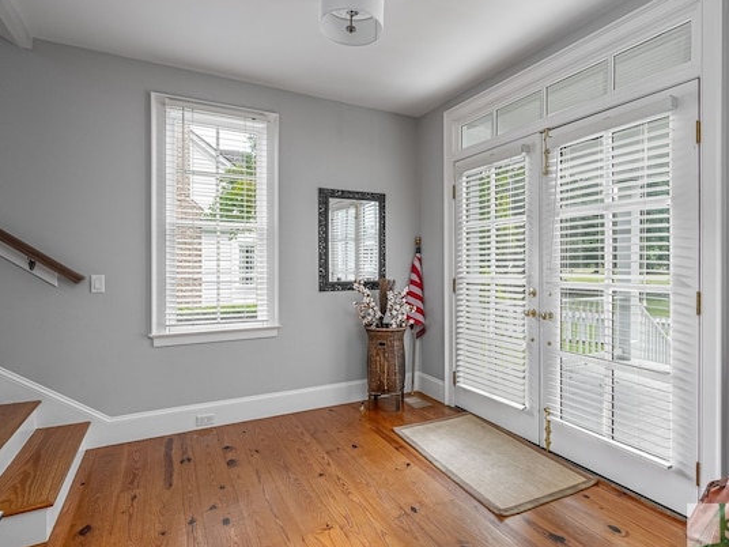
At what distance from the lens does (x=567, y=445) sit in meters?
2.65

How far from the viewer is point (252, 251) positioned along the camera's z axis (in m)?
3.56

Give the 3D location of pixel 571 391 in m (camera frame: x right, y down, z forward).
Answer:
(1.33, 0.75, 2.61)

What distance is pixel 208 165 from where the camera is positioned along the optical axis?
3.40 m

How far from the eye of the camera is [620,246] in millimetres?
2273

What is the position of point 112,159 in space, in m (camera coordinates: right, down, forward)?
(-1.79, -0.81, 3.11)

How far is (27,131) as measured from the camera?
2895 millimetres

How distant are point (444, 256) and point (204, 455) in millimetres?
2429

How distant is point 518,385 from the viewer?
301 centimetres

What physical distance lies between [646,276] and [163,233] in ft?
10.6

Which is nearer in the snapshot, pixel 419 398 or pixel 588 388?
pixel 588 388

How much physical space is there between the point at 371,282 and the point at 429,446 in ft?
5.30

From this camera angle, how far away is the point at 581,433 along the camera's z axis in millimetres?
2530

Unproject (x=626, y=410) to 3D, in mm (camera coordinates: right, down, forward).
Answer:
(1478, 770, 2273)

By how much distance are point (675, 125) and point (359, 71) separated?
218 cm

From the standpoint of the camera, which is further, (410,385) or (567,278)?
(410,385)

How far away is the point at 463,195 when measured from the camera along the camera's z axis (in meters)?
3.58

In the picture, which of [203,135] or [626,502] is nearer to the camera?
[626,502]

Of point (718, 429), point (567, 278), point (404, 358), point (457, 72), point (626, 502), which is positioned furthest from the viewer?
point (404, 358)

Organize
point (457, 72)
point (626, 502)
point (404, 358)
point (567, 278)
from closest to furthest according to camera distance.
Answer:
point (626, 502) → point (567, 278) → point (457, 72) → point (404, 358)

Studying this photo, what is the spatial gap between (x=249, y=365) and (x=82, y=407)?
3.70 ft

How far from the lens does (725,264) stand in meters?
1.83

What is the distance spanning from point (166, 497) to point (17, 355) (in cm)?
144
